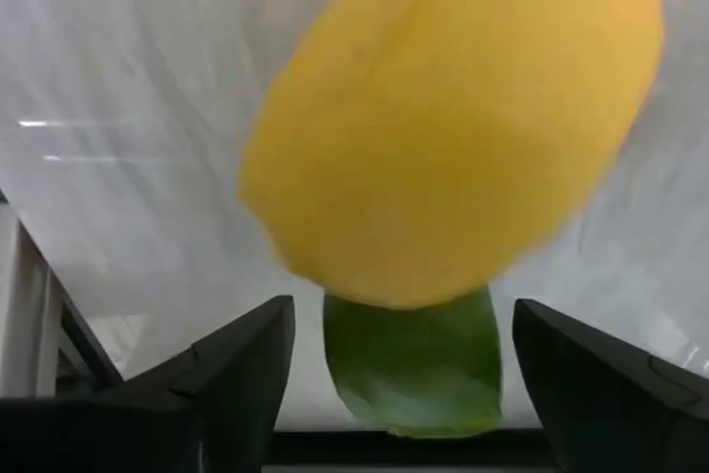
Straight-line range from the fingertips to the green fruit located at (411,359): 2 centimeters.
